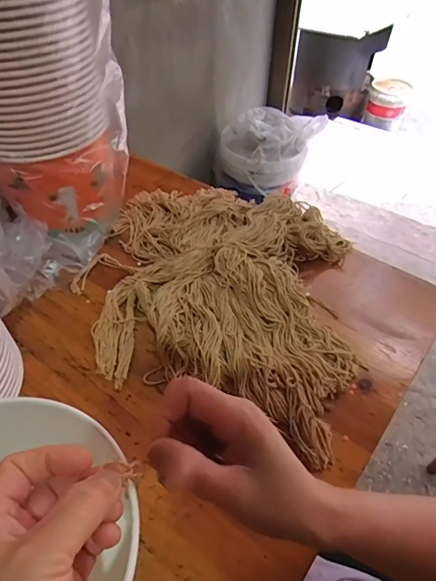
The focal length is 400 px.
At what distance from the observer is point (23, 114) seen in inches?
17.01

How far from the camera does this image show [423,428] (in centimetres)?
110.4

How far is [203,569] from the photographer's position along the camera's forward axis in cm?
30.2

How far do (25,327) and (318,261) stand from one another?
37.3 cm

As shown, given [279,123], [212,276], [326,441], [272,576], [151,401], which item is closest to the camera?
[272,576]

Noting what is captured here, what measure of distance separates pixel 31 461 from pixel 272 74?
1.792 meters

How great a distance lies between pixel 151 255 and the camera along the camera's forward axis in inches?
21.24

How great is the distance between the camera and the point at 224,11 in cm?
129.1

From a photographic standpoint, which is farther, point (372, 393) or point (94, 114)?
point (94, 114)

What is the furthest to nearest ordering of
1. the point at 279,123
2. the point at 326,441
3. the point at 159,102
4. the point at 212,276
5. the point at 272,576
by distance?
1. the point at 279,123
2. the point at 159,102
3. the point at 212,276
4. the point at 326,441
5. the point at 272,576

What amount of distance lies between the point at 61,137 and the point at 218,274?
233 millimetres

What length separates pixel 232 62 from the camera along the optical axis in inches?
55.95

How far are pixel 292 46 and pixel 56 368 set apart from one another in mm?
1664

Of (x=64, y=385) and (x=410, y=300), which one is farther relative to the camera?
(x=410, y=300)

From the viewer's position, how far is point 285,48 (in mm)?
1592

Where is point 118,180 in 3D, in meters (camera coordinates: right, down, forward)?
(-0.133, -0.145, 0.538)

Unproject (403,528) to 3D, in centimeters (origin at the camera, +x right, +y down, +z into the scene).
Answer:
(12.3, 15.9, 26.3)

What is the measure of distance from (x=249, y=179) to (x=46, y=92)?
103.6cm

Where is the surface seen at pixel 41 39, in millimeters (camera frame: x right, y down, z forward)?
(-168, -238, 391)

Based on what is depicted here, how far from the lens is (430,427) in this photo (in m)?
1.103

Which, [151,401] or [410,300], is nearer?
[151,401]

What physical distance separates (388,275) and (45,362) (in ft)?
1.397

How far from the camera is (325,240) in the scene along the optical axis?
20.51 inches
